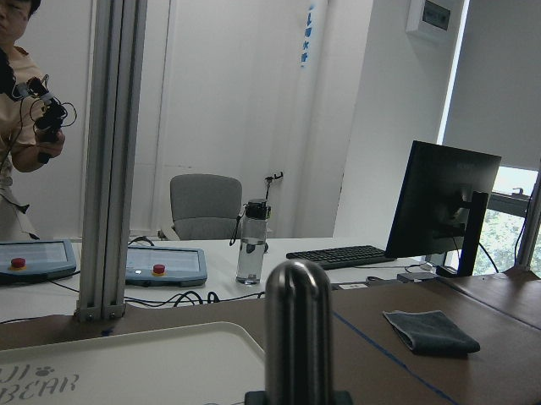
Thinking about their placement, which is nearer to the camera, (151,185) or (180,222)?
(180,222)

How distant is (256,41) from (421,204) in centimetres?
201.7

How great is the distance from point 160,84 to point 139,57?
2027 millimetres

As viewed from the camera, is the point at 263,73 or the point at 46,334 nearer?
the point at 46,334

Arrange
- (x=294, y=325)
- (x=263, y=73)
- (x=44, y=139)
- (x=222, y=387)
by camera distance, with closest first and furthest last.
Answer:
(x=294, y=325) → (x=222, y=387) → (x=44, y=139) → (x=263, y=73)

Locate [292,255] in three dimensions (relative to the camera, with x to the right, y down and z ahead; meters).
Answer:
(0.076, 0.185, 1.363)

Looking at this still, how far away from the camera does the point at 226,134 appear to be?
272.4cm

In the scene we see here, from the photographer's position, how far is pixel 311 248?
1530 millimetres

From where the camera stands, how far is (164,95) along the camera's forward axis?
246.2 cm

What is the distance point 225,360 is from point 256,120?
2.413 metres

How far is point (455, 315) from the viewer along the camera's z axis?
2.640ft

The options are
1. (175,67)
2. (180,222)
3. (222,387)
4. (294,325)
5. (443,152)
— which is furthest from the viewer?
(175,67)

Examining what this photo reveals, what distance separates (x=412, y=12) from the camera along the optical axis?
2.389 meters

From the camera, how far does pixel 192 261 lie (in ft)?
3.695

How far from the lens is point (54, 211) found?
2.302m

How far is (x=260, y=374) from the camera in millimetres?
520

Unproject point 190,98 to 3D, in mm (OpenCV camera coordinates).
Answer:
(-514, -673, 2550)

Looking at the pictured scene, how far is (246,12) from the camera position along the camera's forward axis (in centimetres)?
261.0

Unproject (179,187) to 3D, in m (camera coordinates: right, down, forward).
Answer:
(-0.497, -0.083, 2.143)

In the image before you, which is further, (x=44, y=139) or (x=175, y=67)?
(x=175, y=67)

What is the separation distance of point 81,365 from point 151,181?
2143 millimetres

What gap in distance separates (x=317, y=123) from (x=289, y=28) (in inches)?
29.60

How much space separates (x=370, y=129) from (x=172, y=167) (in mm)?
1288
